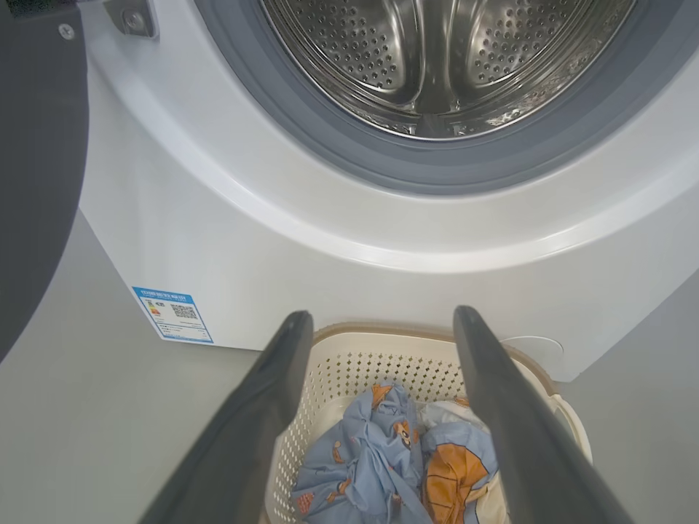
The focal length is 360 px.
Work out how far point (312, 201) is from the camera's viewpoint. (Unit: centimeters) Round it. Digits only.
32

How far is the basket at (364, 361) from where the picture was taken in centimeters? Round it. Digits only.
43

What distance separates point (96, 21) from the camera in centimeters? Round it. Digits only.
22

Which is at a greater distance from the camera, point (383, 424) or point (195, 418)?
point (195, 418)

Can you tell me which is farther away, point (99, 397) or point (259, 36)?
point (99, 397)

